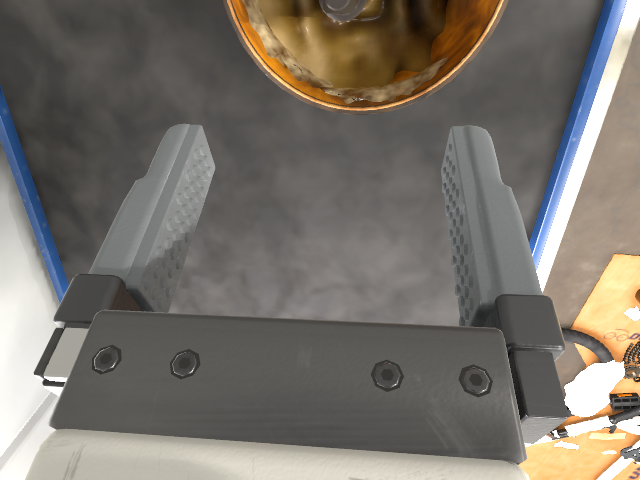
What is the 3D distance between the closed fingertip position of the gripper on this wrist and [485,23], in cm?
14.6

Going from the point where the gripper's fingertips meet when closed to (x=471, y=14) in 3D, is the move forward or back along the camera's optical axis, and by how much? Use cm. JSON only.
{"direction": "forward", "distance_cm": 11.0}

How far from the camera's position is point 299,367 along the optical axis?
6.7 cm

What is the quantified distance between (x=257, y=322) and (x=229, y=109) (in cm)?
29.9

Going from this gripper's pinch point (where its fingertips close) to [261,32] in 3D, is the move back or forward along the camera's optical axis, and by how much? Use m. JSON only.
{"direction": "forward", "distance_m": 0.116}

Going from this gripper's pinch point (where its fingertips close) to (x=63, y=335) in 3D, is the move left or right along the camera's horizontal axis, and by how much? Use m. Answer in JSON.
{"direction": "left", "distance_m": 0.050}

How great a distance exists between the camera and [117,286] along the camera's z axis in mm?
88

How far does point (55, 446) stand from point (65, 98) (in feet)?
1.19

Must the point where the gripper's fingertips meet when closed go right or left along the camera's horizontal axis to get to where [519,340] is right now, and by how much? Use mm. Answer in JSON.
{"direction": "right", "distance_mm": 34}

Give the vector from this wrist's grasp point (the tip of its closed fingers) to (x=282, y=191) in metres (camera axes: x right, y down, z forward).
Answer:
(-0.033, -0.014, 0.245)

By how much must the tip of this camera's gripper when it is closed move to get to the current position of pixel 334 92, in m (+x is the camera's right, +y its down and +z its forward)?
(0.007, -0.058, 0.124)

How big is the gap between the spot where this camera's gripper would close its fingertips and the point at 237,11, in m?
0.14

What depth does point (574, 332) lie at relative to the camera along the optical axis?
156.7 cm

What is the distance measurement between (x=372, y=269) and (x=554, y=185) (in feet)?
0.54

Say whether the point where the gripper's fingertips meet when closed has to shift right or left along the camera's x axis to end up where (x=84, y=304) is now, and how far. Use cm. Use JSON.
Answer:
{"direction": "left", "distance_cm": 4.7}

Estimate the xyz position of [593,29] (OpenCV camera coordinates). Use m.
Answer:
(0.182, -0.140, 0.290)

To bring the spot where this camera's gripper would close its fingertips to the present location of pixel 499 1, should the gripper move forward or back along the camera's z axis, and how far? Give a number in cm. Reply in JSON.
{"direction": "forward", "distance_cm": 8.1}

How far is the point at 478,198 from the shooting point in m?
0.10

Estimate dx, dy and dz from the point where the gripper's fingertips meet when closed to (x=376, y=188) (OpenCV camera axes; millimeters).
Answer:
(46, -16, 235)

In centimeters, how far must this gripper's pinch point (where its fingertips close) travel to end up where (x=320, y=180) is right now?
23.8
